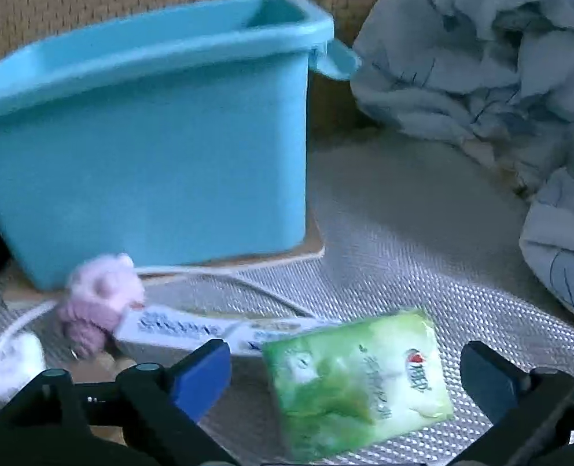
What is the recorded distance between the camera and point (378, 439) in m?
0.155

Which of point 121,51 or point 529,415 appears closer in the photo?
point 529,415

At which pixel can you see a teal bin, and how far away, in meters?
[142, 138], 0.227 meters

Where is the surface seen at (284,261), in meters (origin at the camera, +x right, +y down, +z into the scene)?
(-0.001, 0.020, 0.297)

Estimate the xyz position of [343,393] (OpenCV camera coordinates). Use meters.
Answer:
(0.021, 0.062, 0.158)

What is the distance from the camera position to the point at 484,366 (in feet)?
0.340

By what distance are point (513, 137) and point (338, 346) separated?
0.255 m

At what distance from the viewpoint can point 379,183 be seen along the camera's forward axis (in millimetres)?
363

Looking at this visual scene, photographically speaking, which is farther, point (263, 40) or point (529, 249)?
point (529, 249)

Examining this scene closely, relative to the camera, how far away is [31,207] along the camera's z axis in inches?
9.52

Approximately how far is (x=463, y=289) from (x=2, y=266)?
0.376 m

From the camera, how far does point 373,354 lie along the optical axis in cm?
16.3

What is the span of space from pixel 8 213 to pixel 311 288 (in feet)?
0.681

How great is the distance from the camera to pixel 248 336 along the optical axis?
214 mm

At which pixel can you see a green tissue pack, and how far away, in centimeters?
(357, 384), 15.9 centimeters

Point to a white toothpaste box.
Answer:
(200,330)

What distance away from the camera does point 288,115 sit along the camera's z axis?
23.6 cm

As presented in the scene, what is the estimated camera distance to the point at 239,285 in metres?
0.281

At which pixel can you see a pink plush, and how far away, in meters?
[103, 297], 0.230 meters

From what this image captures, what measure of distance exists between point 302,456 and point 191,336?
0.091m

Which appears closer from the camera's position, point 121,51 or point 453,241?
point 453,241
